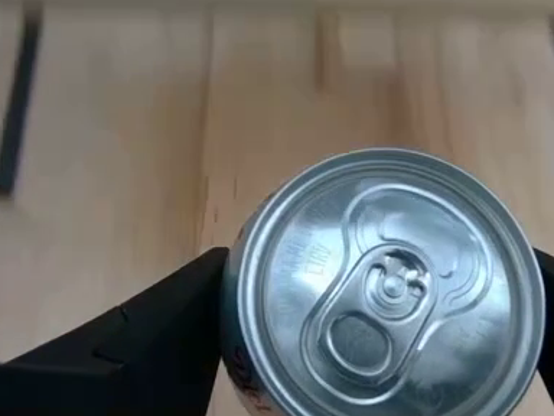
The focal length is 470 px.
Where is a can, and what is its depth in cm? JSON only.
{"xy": [384, 302], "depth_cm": 8.3}
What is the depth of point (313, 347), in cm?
7.9
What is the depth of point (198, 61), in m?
0.319
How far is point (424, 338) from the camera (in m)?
0.082
